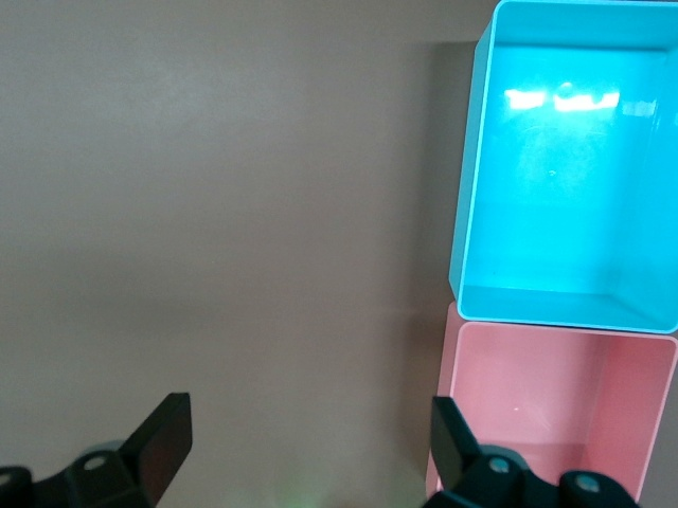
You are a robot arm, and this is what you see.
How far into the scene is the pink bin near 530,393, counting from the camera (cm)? Roughly 57.2 centimeters from the viewpoint.
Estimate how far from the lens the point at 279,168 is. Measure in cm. About 52.1 centimeters.
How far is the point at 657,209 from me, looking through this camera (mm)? I'd estimate 472 millimeters.
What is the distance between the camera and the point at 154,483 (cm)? It's 12.0 centimeters away.
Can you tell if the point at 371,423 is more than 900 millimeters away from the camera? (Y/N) N
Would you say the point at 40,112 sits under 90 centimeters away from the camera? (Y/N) Y
